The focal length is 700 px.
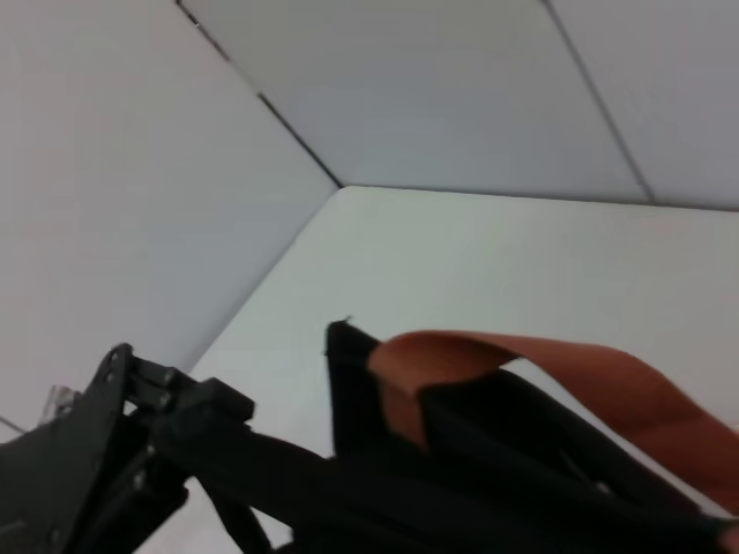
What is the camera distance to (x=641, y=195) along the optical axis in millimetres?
492

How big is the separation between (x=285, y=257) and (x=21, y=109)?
29.3cm

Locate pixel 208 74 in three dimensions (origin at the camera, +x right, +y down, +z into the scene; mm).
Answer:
(-174, -211, 726)

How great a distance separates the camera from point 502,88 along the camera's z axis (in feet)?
1.596

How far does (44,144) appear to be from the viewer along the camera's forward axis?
647 mm

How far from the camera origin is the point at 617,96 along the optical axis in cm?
42.9

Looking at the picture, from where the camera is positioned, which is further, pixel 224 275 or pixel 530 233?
pixel 224 275

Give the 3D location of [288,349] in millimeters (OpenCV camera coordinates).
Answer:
(-84, 66, 655)

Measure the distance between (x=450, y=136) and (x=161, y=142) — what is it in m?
0.308

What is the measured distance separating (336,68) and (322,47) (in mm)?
22

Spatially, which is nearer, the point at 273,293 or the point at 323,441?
the point at 323,441

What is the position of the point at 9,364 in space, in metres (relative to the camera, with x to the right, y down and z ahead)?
(-0.348, 0.081, 0.669)

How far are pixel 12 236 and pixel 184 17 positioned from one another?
26.6 centimetres

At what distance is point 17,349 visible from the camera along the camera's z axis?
670 millimetres

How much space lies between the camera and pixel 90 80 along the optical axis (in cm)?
65.9

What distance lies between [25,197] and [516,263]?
0.447m

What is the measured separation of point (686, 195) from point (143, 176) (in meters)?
0.502

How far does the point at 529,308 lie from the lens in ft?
1.630

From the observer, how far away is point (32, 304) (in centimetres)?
66.9

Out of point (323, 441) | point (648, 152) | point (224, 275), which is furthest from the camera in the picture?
point (224, 275)

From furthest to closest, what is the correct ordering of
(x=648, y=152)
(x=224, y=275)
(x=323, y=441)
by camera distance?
(x=224, y=275) > (x=323, y=441) > (x=648, y=152)

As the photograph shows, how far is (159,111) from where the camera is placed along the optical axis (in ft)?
2.306
